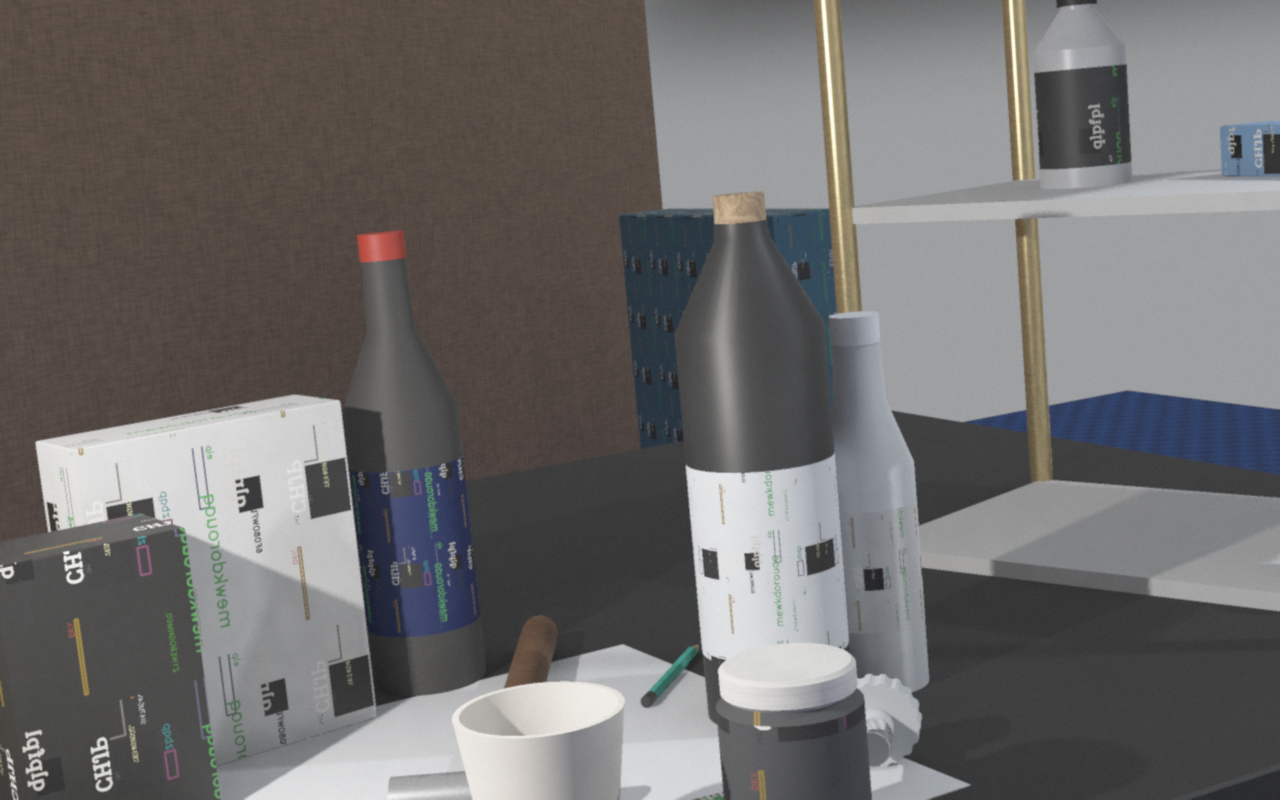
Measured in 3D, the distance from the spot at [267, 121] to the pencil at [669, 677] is 3.688 meters.
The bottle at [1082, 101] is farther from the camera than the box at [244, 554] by 0.279 meters.
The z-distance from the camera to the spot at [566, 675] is 1.227 meters.
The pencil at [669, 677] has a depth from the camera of 1.181 meters.
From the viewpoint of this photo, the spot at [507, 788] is 0.844 meters away.
